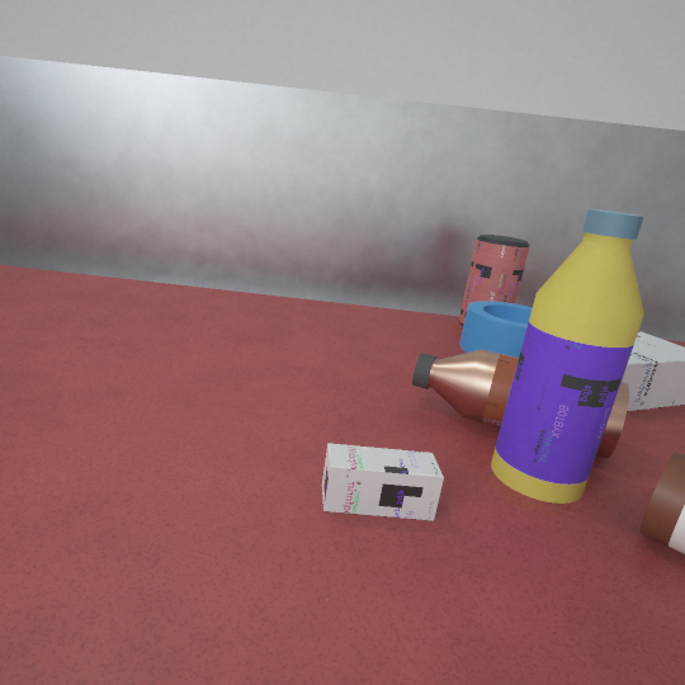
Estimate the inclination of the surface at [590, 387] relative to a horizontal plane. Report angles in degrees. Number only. 90
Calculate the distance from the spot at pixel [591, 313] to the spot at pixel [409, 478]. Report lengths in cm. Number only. 14.3
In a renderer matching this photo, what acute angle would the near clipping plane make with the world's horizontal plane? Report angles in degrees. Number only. 71
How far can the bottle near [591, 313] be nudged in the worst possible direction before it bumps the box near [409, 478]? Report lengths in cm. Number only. 6.5
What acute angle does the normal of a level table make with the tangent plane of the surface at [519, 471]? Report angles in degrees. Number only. 1
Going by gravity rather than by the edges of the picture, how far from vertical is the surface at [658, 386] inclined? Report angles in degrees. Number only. 0
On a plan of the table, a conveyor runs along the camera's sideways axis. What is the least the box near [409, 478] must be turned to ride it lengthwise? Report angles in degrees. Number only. 5
